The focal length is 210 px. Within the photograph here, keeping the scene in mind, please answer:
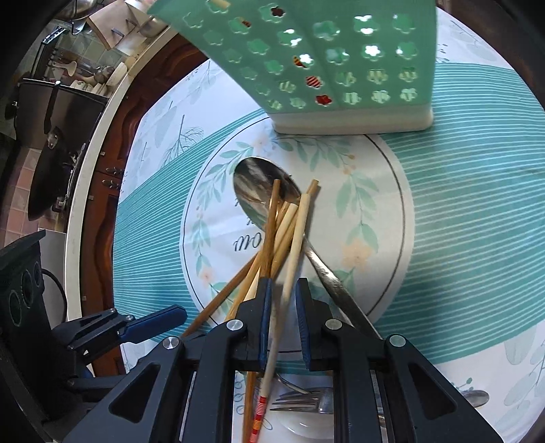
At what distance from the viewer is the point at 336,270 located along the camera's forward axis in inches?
6.93

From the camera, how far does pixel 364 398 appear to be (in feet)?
0.137

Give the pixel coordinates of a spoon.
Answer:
(265, 191)

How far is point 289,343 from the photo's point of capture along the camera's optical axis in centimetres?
18.1

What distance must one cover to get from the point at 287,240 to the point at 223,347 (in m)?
0.127

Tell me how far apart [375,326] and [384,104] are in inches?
7.64

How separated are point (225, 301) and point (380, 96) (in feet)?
0.853

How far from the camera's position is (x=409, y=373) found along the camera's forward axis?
0.156 ft

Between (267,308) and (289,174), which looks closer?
(267,308)

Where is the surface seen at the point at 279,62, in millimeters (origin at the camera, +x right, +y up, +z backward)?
(2, 131, -120)

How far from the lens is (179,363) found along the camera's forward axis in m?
0.062

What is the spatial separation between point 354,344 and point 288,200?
149mm

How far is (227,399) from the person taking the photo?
0.155 ft

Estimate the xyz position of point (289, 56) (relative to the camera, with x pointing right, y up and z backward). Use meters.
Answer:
(0.009, 0.130, -0.112)

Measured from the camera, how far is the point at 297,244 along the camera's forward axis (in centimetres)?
17.9

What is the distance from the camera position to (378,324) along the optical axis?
0.495 feet

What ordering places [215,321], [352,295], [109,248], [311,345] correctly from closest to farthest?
[311,345], [352,295], [215,321], [109,248]
